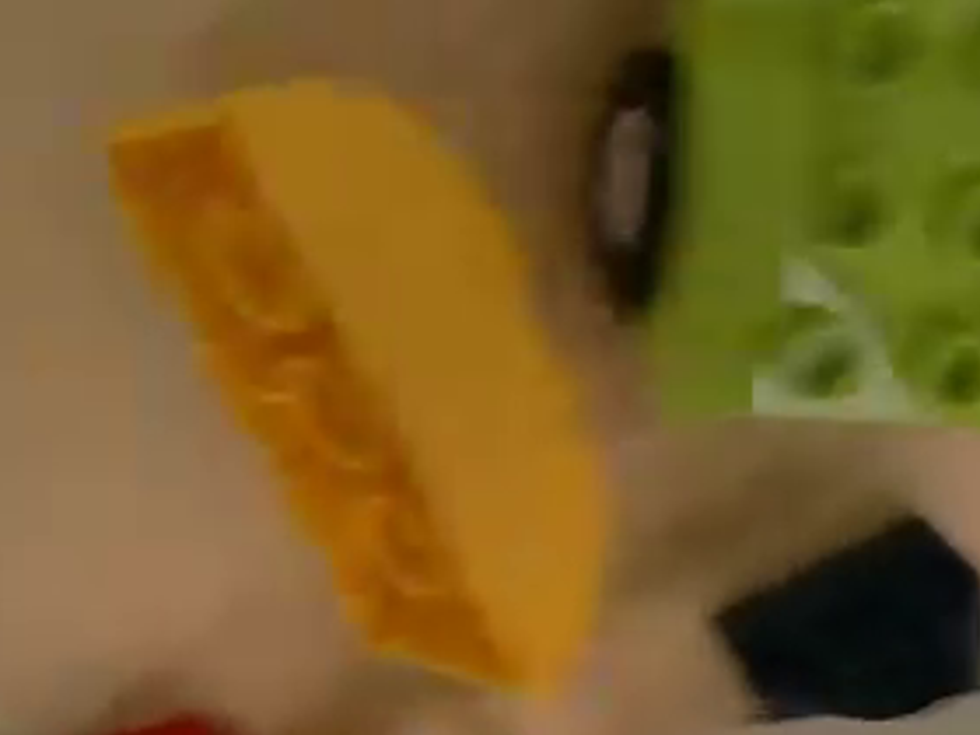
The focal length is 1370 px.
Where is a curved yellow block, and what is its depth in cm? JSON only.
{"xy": [344, 271], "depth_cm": 13.6}
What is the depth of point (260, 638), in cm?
17.6
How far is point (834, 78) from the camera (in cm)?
13.8
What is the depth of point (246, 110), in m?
0.130
